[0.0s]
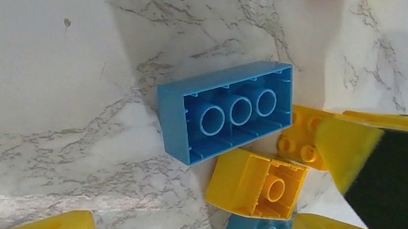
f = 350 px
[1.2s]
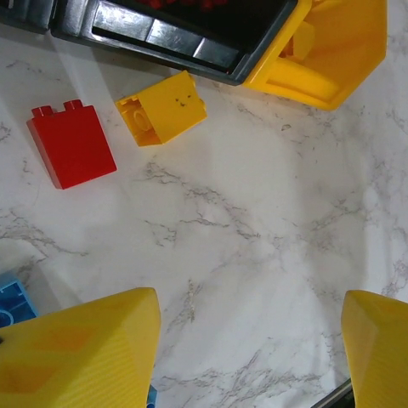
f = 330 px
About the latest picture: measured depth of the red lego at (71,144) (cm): 17.6
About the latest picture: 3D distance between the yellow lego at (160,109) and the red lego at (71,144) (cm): 5.2
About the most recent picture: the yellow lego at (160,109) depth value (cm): 19.3
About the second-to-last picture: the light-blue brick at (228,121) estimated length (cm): 6.5
